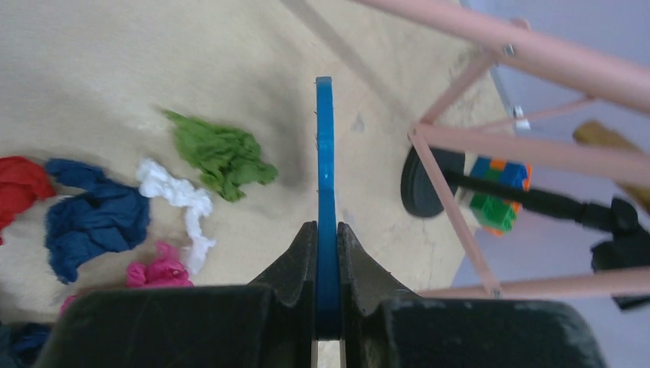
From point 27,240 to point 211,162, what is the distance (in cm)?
9.7

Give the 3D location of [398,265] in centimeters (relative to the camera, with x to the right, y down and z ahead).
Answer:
(8.0, 9.2, 39.9)

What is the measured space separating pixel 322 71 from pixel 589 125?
26.0cm

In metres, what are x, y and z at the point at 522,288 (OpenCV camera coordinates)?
(0.133, 0.070, 0.230)

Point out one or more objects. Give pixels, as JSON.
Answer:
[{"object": "thin blue brush", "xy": [325, 191]}]

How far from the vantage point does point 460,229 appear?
255 millimetres

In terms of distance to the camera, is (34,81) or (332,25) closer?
(34,81)

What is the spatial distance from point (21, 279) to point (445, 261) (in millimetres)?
458

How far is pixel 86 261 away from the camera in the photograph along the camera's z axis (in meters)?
0.168

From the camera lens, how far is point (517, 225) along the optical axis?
517 mm

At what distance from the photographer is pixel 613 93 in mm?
142

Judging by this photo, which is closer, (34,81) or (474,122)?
(34,81)

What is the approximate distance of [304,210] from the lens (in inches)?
10.93

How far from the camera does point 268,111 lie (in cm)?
23.2

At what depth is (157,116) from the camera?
0.611 feet

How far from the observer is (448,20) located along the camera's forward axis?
15.8cm

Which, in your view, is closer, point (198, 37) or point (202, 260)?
point (198, 37)

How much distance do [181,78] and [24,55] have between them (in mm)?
66
